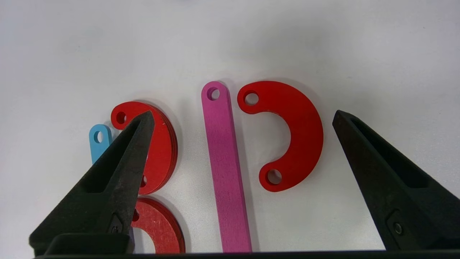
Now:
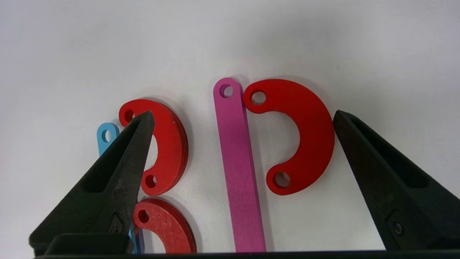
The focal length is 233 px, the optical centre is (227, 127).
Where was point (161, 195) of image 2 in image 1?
[151, 194]
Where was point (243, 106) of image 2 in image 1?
[229, 108]
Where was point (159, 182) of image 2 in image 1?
[149, 181]
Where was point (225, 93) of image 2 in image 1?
[213, 96]
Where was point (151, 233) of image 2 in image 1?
[141, 231]
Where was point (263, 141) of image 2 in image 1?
[248, 141]
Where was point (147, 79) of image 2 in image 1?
[139, 82]
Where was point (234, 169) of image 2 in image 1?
[221, 168]
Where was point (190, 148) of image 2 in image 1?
[179, 148]
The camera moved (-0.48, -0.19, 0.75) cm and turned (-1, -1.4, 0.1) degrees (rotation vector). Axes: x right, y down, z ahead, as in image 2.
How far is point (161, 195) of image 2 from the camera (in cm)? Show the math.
Match in image 1: (151, 194)
Lens distortion: small
Corrected for the turn = (151, 194) rotated by (1, 1.4, -0.1) degrees = (158, 189)
Disparity in y = 189 - 195 = -6 px, too small to triangulate
Depth ≈ 16.8 cm
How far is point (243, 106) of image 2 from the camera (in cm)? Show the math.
Match in image 1: (229, 108)
Lens distortion: small
Corrected for the turn = (229, 108) rotated by (1, 1.4, -0.1) degrees = (235, 104)
Disparity in x = 235 - 243 = -8 px, too small to triangulate
Depth ≈ 14.4 cm
